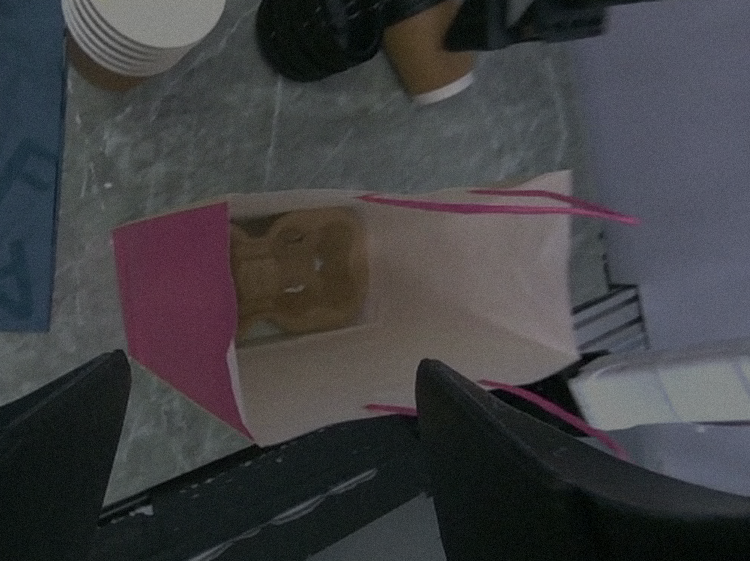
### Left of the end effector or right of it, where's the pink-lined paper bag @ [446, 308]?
right

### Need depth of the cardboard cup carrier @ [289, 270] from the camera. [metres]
roughly 0.550 metres

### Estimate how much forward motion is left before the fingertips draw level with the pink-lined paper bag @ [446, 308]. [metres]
roughly 0.191 metres

